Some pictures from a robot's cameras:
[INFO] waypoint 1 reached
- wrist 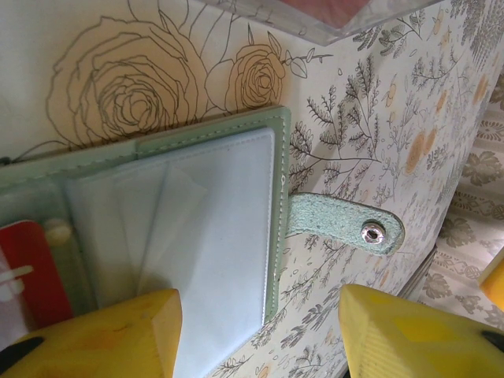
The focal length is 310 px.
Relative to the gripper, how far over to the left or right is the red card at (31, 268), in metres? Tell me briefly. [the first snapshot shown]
Just about 0.046 m left.
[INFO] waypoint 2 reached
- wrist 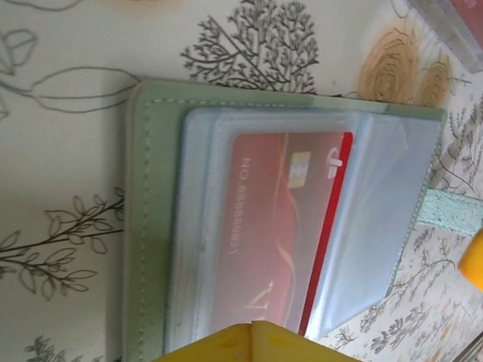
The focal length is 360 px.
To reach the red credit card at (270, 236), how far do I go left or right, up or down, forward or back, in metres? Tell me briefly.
Approximately 0.006 m right, 0.017 m up and 0.025 m forward.
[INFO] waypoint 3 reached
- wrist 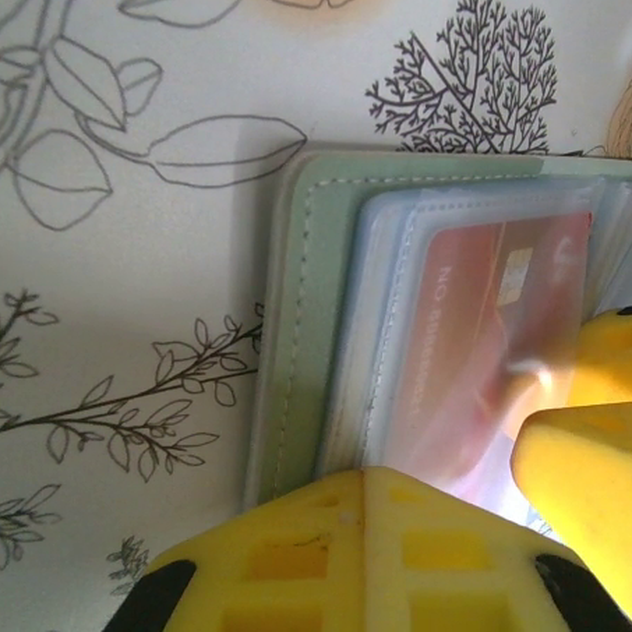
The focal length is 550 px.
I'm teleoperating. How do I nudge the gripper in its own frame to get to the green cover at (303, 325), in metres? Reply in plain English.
0.009 m left, 0.035 m up and 0.003 m back from the fingertips.
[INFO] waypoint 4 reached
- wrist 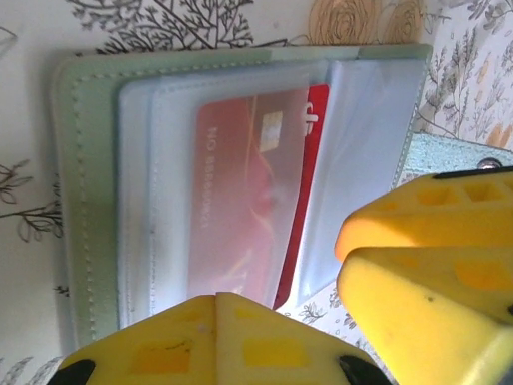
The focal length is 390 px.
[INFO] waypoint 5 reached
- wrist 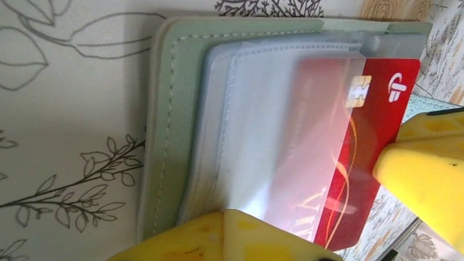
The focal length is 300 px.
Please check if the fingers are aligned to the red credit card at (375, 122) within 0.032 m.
no
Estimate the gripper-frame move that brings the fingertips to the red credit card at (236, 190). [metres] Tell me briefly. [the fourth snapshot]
0.006 m right, 0.017 m up and 0.030 m forward.
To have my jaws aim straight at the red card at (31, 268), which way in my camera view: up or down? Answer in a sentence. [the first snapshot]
I'd say up.
